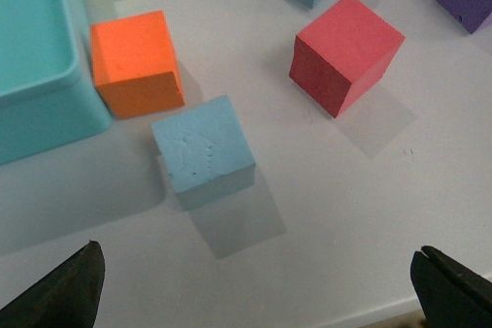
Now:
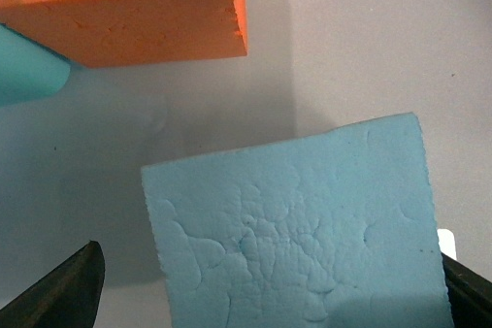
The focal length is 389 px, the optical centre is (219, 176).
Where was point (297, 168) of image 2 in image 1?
[199, 115]
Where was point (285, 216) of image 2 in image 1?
[197, 128]
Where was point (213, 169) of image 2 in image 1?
[174, 120]
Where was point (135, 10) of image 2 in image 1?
[143, 84]
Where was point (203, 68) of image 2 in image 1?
[167, 113]
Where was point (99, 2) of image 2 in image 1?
[132, 82]
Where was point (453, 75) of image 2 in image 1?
[269, 101]
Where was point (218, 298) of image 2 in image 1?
[180, 155]
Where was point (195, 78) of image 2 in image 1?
[165, 117]
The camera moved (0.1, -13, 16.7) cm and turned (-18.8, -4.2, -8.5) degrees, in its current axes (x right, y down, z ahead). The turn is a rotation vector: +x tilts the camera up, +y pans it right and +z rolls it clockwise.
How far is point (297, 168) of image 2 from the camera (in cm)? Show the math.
In image 1: (199, 115)
Lens distortion: small
Without the rotation = (199, 115) rotated by (18.8, 4.2, 8.5) degrees = (248, -28)
Parallax in y = -28 - 168 = -196 px
Pixels from centre = -28 - 176 = -204 px
Depth = (focal length * move down - pixels from centre * move ahead) / parallax = (389 * (-13) - (-204) * 16.7) / (-196) = (-5057 - (-3406.8)) / (-196) = -1650.2 / (-196) = 8.4 cm
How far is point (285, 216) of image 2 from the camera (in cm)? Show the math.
In image 1: (197, 128)
Lens distortion: small
Without the rotation = (197, 128) rotated by (18.8, 4.2, 8.5) degrees = (243, -13)
Parallax in y = -13 - 216 = -229 px
Pixels from centre = -13 - 176 = -189 px
Depth = (focal length * move down - pixels from centre * move ahead) / parallax = (389 * (-13) - (-189) * 16.7) / (-229) = (-5057 - (-3156.3)) / (-229) = -1900.7 / (-229) = 8.3 cm
